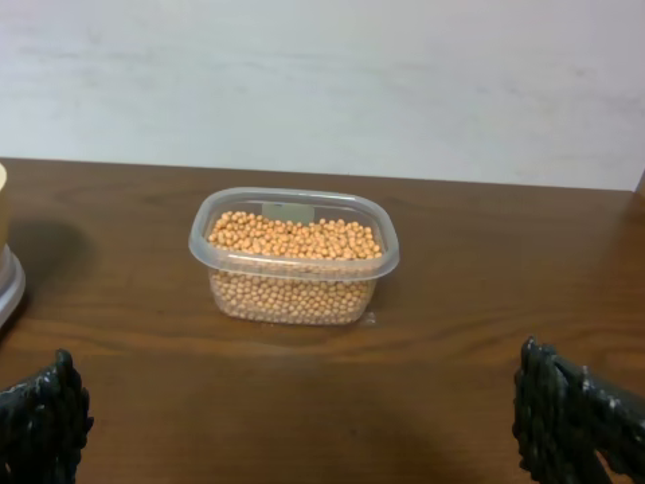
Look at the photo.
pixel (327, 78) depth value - 0.552 metres.
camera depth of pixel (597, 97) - 0.605 metres.
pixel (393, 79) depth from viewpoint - 0.562 metres.
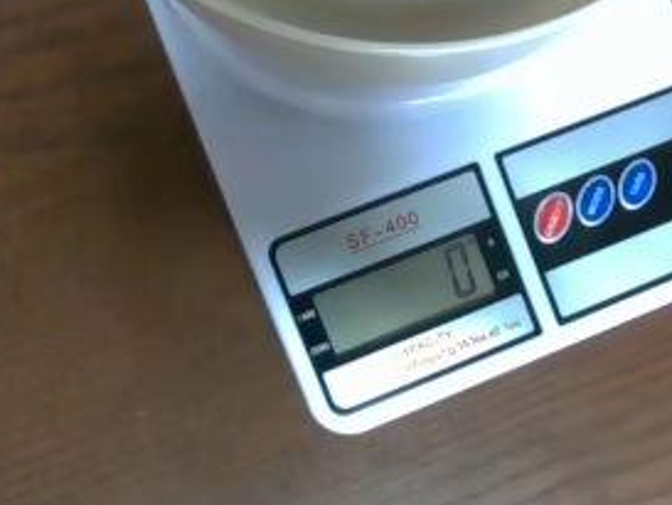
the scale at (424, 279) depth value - 0.237 metres.
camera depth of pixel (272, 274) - 0.235 metres.
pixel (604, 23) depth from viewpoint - 0.246 metres.
